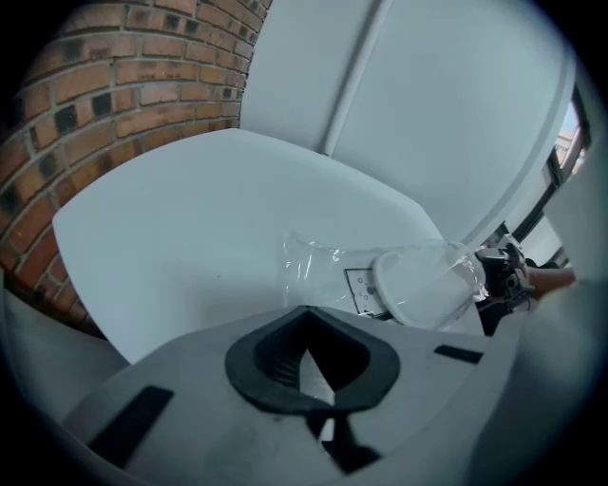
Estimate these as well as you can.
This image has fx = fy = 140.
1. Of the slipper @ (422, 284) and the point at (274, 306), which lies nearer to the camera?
the point at (274, 306)
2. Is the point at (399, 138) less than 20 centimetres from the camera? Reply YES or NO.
NO
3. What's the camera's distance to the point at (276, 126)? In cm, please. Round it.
approximately 48 centimetres
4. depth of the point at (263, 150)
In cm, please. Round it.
approximately 33 centimetres
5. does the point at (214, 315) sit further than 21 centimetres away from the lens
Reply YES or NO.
NO
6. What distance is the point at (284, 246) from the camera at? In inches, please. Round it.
approximately 6 inches
